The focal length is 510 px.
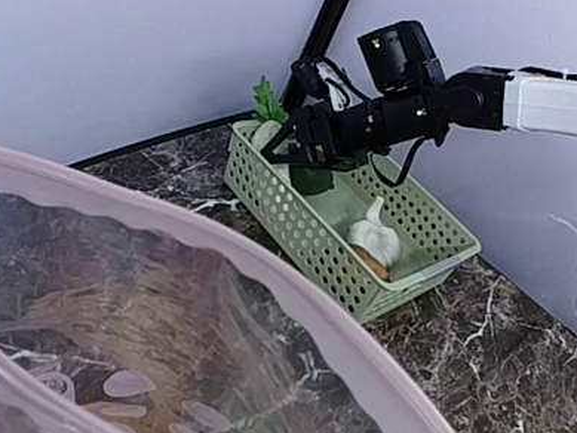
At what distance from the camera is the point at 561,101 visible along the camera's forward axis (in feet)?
1.414

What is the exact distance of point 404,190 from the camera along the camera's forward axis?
0.690m

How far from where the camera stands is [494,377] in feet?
1.829

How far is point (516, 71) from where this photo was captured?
46.6 centimetres

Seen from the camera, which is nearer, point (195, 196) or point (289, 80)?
point (195, 196)

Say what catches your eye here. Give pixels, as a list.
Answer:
- whitish-pink zipper (355, 361)

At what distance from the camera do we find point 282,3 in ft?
2.485

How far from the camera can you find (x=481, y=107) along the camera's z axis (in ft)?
1.531

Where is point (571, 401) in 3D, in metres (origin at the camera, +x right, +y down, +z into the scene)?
(0.375, 0.239, 0.568)

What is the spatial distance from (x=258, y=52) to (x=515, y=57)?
402 millimetres

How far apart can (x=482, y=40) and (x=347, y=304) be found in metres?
0.476

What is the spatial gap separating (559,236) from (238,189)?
1.666 ft

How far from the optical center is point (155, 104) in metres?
0.685

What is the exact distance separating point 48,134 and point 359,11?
55.1cm

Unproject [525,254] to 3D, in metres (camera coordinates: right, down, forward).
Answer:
(0.393, 0.057, 0.780)

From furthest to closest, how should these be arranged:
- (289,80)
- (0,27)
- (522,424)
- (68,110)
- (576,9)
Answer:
1. (289,80)
2. (576,9)
3. (68,110)
4. (522,424)
5. (0,27)

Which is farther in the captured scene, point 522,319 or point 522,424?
point 522,319

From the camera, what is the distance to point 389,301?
1.772ft
